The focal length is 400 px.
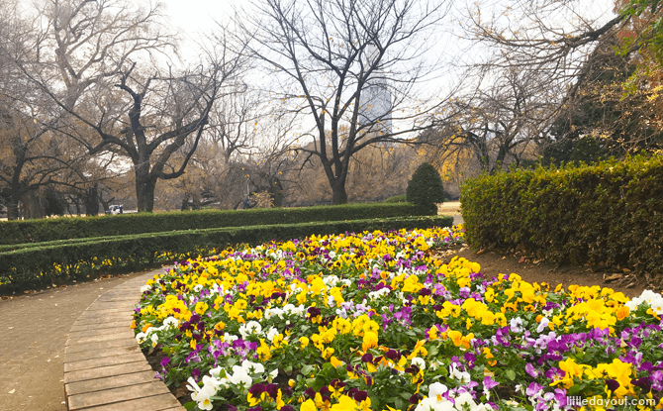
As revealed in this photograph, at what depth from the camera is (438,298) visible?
2.81m

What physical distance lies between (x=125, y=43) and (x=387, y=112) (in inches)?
496

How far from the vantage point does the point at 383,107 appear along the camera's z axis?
16.0 meters

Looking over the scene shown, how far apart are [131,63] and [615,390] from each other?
19.8 meters

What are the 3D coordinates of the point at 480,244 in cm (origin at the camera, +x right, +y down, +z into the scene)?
(211, 55, 571)

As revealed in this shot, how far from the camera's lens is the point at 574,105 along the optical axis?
7.84m

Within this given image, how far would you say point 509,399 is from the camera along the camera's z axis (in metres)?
1.84

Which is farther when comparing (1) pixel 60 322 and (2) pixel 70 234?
(2) pixel 70 234

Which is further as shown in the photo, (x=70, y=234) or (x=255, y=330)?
(x=70, y=234)

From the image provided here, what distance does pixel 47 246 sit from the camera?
759 centimetres

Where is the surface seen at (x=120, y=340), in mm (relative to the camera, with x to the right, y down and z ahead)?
(-1500, 956, 2869)

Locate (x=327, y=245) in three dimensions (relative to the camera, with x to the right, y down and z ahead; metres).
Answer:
(-0.07, 0.58, 5.93)

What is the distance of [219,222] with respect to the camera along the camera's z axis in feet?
42.6

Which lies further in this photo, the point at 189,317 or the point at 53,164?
the point at 53,164

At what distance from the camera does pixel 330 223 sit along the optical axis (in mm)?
10797

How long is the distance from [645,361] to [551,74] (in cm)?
719

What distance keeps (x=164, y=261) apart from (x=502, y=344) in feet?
26.9

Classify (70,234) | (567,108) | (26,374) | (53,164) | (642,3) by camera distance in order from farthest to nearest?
(53,164) → (70,234) → (567,108) → (642,3) → (26,374)

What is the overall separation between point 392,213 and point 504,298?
12282 mm

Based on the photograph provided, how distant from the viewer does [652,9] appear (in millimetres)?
4098

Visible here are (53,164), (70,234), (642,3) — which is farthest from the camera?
(53,164)

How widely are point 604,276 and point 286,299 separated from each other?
129 inches

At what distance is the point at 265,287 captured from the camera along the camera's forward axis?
3.05m
